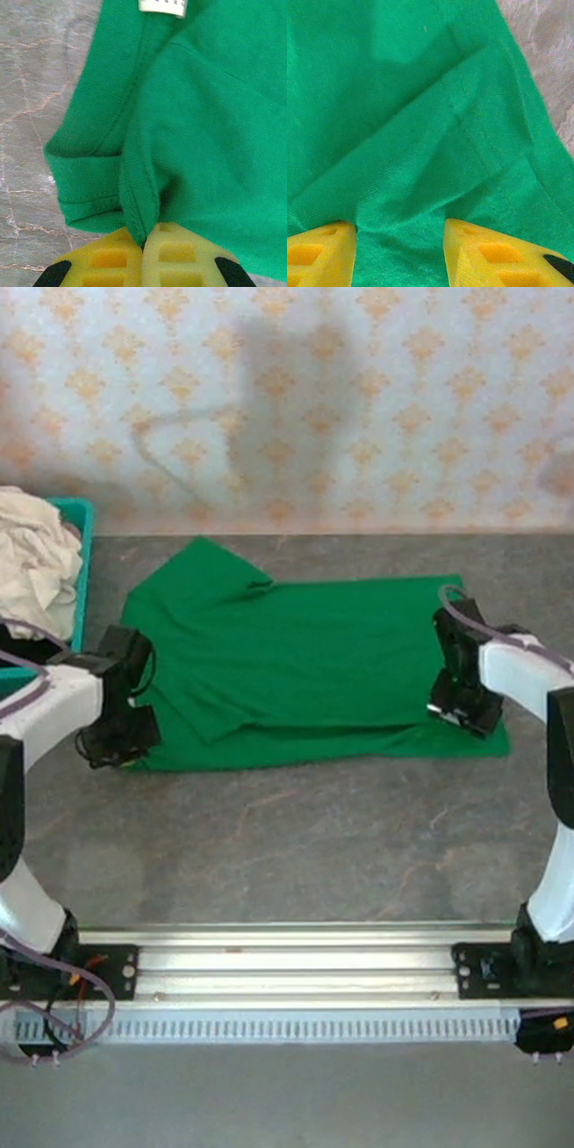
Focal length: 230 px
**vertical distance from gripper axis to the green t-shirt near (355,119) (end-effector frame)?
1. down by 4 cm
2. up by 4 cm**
2. up by 4 cm

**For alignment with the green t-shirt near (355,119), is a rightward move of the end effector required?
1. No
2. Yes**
1. No

